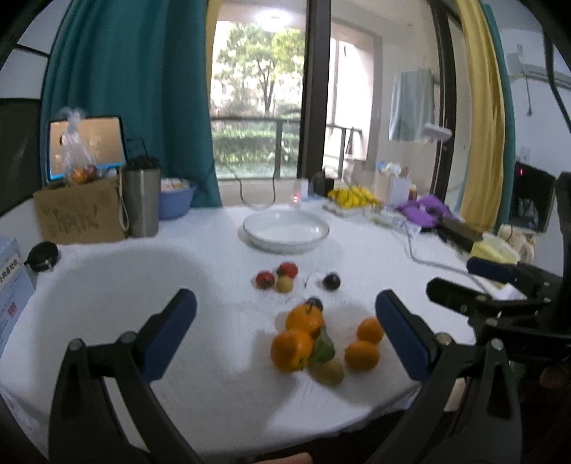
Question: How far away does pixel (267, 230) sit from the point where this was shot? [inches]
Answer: 18.8 in

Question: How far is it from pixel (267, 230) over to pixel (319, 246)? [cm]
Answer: 12.0 cm

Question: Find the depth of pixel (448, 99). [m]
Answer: 0.769 m

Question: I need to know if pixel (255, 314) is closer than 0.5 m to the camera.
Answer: Yes

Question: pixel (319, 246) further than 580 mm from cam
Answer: No

